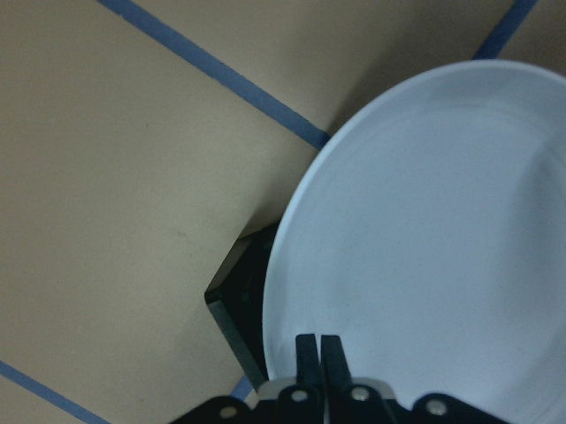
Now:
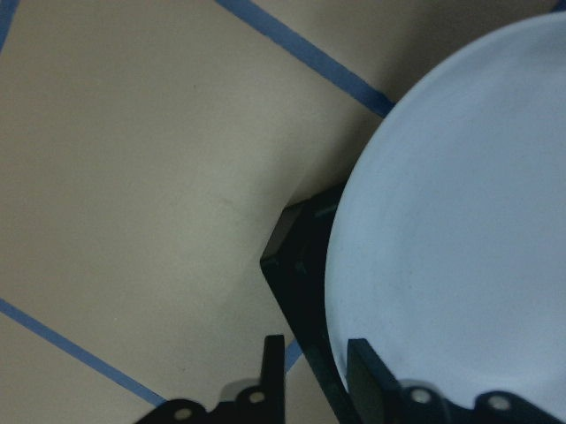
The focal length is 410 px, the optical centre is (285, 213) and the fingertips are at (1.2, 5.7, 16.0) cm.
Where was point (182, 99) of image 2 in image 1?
[135, 137]
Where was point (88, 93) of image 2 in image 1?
[42, 132]
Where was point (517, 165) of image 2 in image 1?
[445, 199]
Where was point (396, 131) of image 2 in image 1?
[328, 170]
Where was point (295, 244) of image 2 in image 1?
[240, 276]
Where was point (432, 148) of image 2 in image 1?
[365, 185]
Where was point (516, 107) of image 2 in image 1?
[437, 147]
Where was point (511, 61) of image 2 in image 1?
[427, 104]
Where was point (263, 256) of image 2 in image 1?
[208, 289]
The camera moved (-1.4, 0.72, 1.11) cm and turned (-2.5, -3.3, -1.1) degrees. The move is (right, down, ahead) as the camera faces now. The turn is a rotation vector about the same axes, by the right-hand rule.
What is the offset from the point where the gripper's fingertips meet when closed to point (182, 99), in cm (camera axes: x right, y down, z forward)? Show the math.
Same point in image 1: (135, 137)
Lens distortion: small
Without the rotation = (135, 137) rotated by (2.5, 3.3, 1.1) degrees = (162, 117)
Shift in x = 162 - 182 = -20 px
Pixels from centre = 162 - 285 = -123 px
Depth = (focal length * move right - pixels from centre * move ahead) / shift = (410 * (-1.4) - (-123) * 1.11) / (-20) = (-574 - (-136.53)) / (-20) = -437.47 / (-20) = 21.9 cm
Right of the camera = (x - centre x) * depth / focal length = (182 - 285) * 21.9 / 410 = -5.5 cm
Down from the camera = (y - centre y) * depth / focal length = (99 - 213) * 21.9 / 410 = -6.1 cm
Offset = (right, down, depth) - fingertips = (-5.5, -6.1, 21.9) - (1.2, 5.7, 16.0) = (-6.7, -11.8, 5.9) cm
If I closed now, would that point be between the fingertips? no
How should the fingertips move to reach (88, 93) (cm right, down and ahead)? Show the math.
Same point in image 1: (42, 132)
Lens distortion: small
Without the rotation = (42, 132) rotated by (2.5, 3.3, 1.1) degrees = (72, 112)
Shift in y = 112 - 93 = 19 px
Pixels from centre = 112 - 213 = -101 px
Depth = (focal length * move down - pixels from centre * move ahead) / shift = (410 * 0.72 - (-101) * 1.11) / 19 = (295.2 - (-112.11)) / 19 = 407.31 / 19 = 21.4 cm
Right of the camera = (x - centre x) * depth / focal length = (88 - 285) * 21.4 / 410 = -10.3 cm
Down from the camera = (y - centre y) * depth / focal length = (93 - 213) * 21.4 / 410 = -6.3 cm
Offset = (right, down, depth) - fingertips = (-10.3, -6.3, 21.4) - (1.2, 5.7, 16.0) = (-11.5, -12.0, 5.4) cm
If I closed now, would that point be between the fingertips? no
